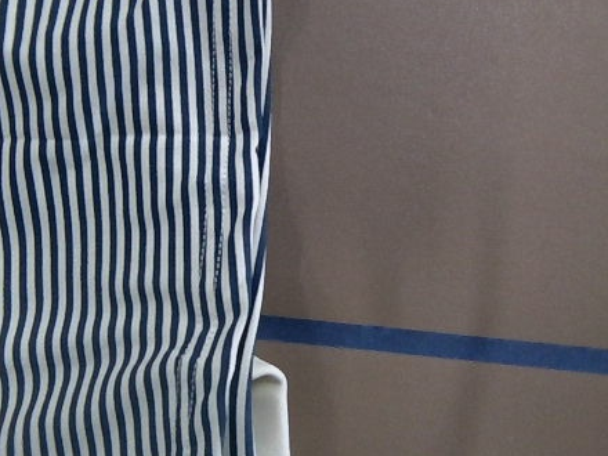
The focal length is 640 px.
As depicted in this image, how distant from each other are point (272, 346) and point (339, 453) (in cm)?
4.9

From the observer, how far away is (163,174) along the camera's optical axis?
0.242m

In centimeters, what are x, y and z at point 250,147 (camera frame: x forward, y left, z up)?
(24.3, 2.0, 3.1)

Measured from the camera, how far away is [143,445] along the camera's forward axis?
0.235 metres

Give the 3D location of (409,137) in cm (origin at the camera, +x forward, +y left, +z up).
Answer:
(25.1, -4.1, 3.5)

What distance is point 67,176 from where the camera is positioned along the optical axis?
9.69 inches

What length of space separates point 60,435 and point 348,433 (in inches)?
4.30

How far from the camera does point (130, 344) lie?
23.9cm

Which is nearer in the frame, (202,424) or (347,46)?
(202,424)

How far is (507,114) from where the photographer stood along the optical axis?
9.89 inches

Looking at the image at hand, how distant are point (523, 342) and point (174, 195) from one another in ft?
0.474

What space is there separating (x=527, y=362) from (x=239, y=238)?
120mm

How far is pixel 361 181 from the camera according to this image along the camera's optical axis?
25.0 cm

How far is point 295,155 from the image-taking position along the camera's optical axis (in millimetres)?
252

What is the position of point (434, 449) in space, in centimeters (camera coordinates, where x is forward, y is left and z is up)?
(24.4, -5.0, -8.5)

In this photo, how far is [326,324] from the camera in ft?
0.810

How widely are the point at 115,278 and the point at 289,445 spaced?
0.093 m

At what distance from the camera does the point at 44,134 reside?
0.248 meters

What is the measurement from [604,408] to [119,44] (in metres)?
0.232
